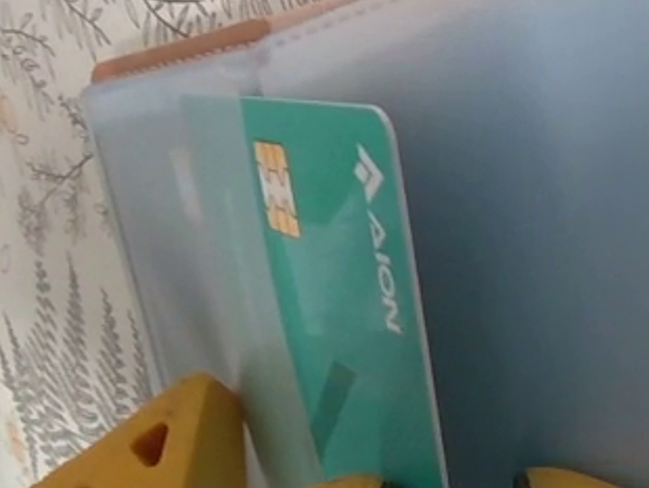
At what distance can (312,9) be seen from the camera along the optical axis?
112mm

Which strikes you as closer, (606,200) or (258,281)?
(606,200)

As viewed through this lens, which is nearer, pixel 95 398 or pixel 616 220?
pixel 616 220

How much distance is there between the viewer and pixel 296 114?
0.287ft

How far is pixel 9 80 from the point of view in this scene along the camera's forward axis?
0.700 ft

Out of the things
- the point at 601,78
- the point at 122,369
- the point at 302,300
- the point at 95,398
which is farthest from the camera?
the point at 95,398

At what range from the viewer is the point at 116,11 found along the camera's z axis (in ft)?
0.52

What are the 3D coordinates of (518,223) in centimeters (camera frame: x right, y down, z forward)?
(2.0, -0.2, 8.5)

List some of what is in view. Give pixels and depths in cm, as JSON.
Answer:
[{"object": "green credit card", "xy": [333, 319], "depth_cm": 9.3}]

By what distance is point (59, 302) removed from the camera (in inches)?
8.79

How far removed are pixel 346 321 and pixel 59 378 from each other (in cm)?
16.9

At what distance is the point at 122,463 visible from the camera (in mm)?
117

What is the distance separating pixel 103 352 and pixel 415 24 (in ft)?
0.46

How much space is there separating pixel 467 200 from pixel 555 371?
2.1cm

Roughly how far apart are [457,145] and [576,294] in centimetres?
2.1

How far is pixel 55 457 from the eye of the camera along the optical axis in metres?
0.26

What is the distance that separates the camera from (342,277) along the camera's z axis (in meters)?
0.09

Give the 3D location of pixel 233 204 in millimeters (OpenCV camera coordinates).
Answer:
(-12, -5, 112)
